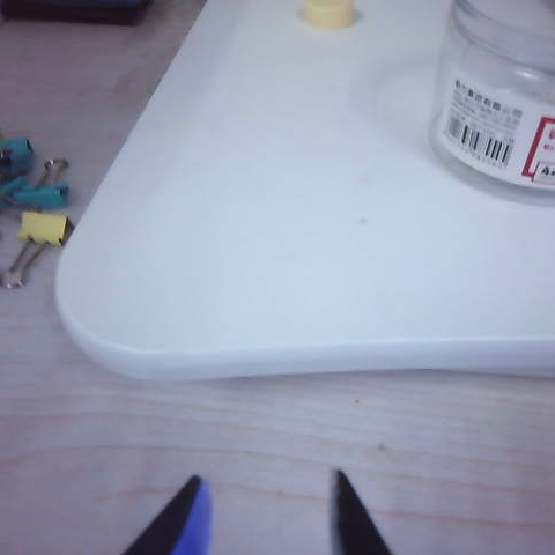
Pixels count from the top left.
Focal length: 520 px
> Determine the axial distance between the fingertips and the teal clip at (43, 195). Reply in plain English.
Around 20 cm forward.
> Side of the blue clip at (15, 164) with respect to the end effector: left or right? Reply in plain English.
From what I can see, left.
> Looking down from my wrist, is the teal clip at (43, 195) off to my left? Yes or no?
Yes.
